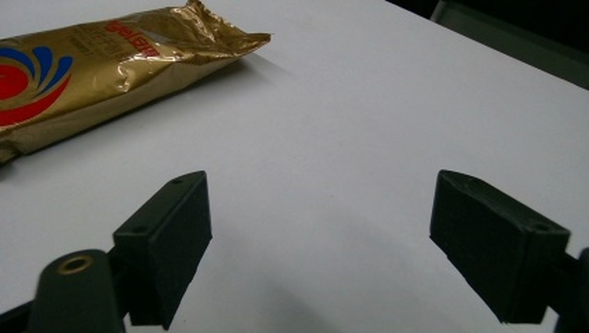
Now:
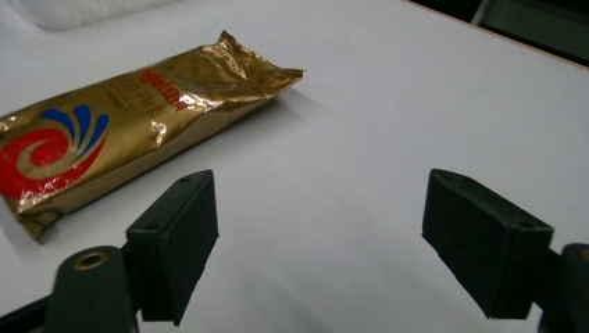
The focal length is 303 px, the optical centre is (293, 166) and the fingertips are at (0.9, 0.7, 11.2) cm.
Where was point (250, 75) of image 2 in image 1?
[218, 39]
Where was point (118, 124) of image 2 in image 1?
[84, 65]
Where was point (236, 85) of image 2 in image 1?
[205, 45]
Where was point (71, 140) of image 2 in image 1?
[31, 77]
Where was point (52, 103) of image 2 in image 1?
[7, 43]
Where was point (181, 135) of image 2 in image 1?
[150, 82]
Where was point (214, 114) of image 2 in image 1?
[184, 65]
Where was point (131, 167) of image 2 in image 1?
[98, 108]
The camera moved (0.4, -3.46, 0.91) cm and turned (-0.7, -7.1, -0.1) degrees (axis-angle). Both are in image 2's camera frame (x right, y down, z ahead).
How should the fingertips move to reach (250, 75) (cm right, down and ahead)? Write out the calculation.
Same point in image 1: (218, 39)
Lens distortion: small
Corrected for the turn = (218, 39) rotated by (0.7, 7.1, 0.1) degrees = (257, 37)
Disparity in y = 37 - 75 = -38 px
Pixels from centre = 37 - 166 = -129 px
Depth = (focal length * move down - pixels from centre * move ahead) / disparity = (303 * (-3.46) - (-129) * 0.91) / (-38) = (-1048.38 - (-117.39)) / (-38) = -930.99 / (-38) = 24.5 cm
Right of the camera = (x - centre x) * depth / focal length = (250 - 293) * 24.5 / 303 = -3.5 cm
Down from the camera = (y - centre y) * depth / focal length = (75 - 166) * 24.5 / 303 = -7.4 cm
Offset = (right, down, depth) - fingertips = (-3.5, -7.4, 24.5) - (0.9, 0.7, 11.2) = (-4.4, -8.1, 13.3) cm
If I closed now, would that point be between the fingertips? no
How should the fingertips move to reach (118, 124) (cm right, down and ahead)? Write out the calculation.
Same point in image 1: (84, 65)
Lens distortion: small
Corrected for the turn = (84, 65) rotated by (0.7, 7.1, 0.1) degrees = (135, 68)
Disparity in y = 68 - 124 = -56 px
Pixels from centre = 68 - 166 = -98 px
Depth = (focal length * move down - pixels from centre * move ahead) / disparity = (303 * (-3.46) - (-98) * 0.91) / (-56) = (-1048.38 - (-89.18)) / (-56) = -959.2 / (-56) = 17.1 cm
Right of the camera = (x - centre x) * depth / focal length = (118 - 293) * 17.1 / 303 = -9.9 cm
Down from the camera = (y - centre y) * depth / focal length = (124 - 166) * 17.1 / 303 = -2.4 cm
Offset = (right, down, depth) - fingertips = (-9.9, -2.4, 17.1) - (0.9, 0.7, 11.2) = (-10.8, -3.1, 5.9) cm
If I closed now, would that point be between the fingertips? no
